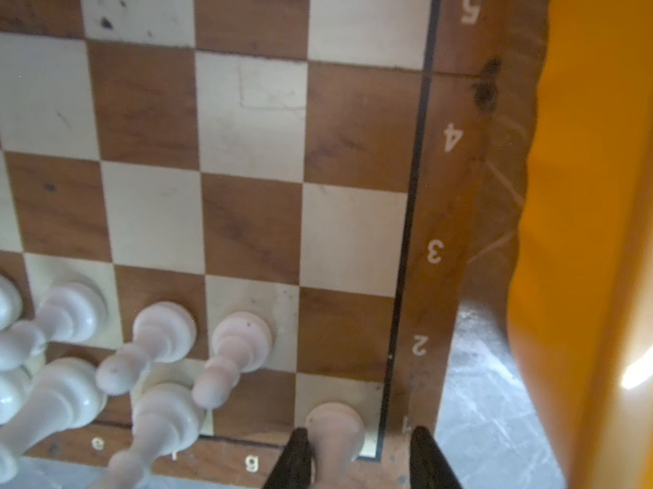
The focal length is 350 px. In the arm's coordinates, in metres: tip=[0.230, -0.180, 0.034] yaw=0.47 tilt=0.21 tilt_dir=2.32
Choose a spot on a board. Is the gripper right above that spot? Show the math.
Board: at (200, 130)
Where the gripper would land: (359, 451)
Error right in the picture ≈ -0.038 m
Error up in the picture ≈ 0.079 m
Picture right, in the arm's axes = (cos(yaw), sin(yaw)) = (cos(0.47), sin(0.47)) = (0.892, 0.453)
Picture up, in the arm's axes = (-sin(yaw), cos(yaw)) = (-0.453, 0.892)
Move = error right · picture right + error up · picture up = -0.038 · (0.892, 0.453) + 0.079 · (-0.453, 0.892) = (-0.070, 0.053) m
Target = tip + move = (0.230, -0.180) + (-0.070, 0.053) = (0.160, -0.127) m
Distance to move = √((-0.070)² + 0.053²) = 0.088 m
Lined up (within 0.02 m)? 0.088 ≥ 0.02, so no
